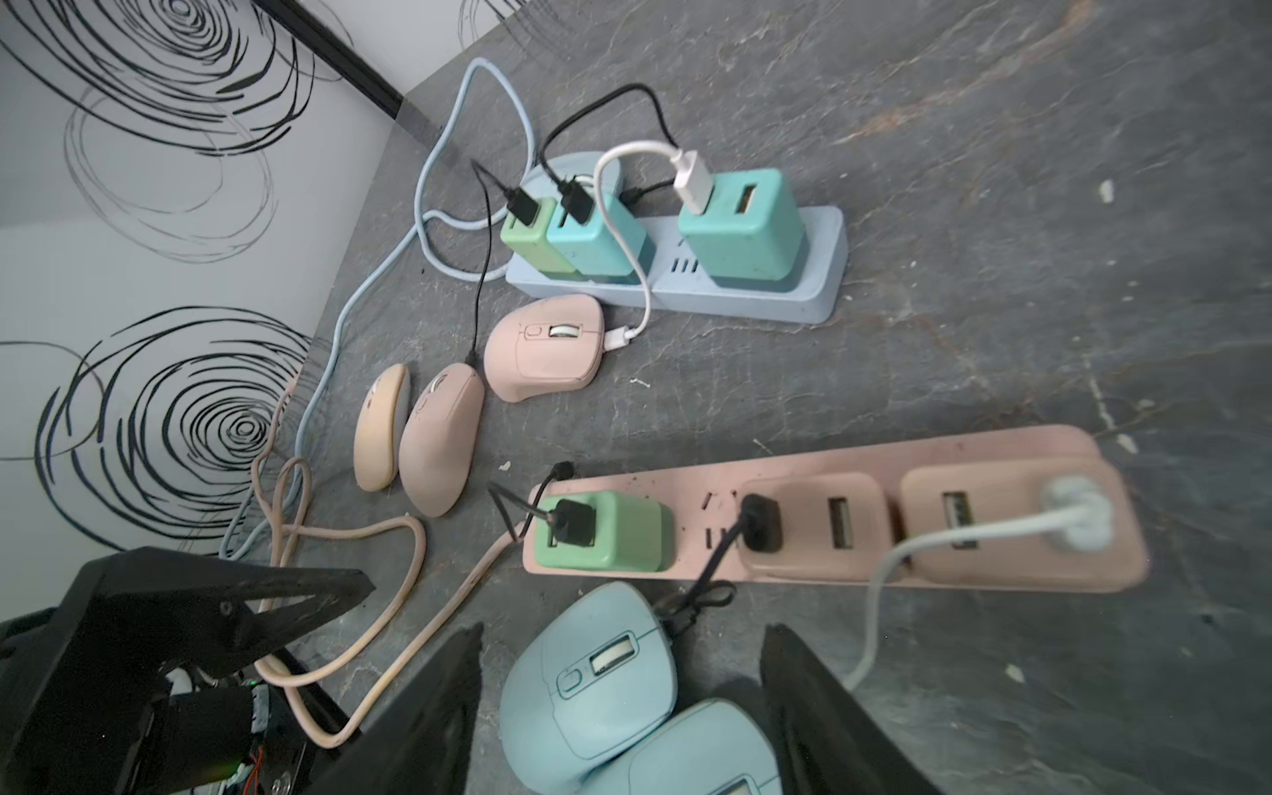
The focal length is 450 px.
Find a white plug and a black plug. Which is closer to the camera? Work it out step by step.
White plug: at (695, 183), depth ≈ 16.7 cm
Black plug: at (762, 515), depth ≈ 11.5 cm
Depths: 11.5 < 16.7
Closer: black plug
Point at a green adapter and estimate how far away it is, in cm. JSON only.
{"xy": [633, 542], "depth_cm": 16.5}
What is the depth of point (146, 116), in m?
0.544
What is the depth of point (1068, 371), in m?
0.156
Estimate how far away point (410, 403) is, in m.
0.414
